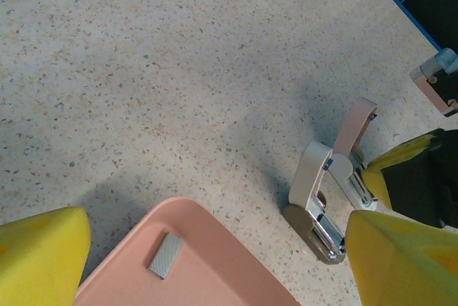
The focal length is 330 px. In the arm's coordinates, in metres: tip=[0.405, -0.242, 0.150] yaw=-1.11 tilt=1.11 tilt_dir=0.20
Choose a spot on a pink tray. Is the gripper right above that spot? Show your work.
Pink tray: at (215, 273)
Where the gripper would land: (116, 272)
Gap right in the picture: about 0.065 m
Gap up in the picture: about 0.003 m
Picture right, in the arm's axes = (cos(yaw), sin(yaw)) = (cos(-1.11), sin(-1.11)) = (0.445, -0.896)
Picture up, in the arm's axes = (-sin(yaw), cos(yaw)) = (0.896, 0.445)
Move = gap right * picture right + gap up * picture up = 0.065 * (0.445, -0.896) + 0.003 * (0.896, 0.445) = (0.032, -0.057) m
Goal = tip + move = (0.405, -0.242) + (0.032, -0.057) = (0.437, -0.299) m
Length of the move = sqrt(0.032^2 + (-0.057)^2) = 0.065 m
Lined up (within 0.02 m)? 0.065 >= 0.02, so no
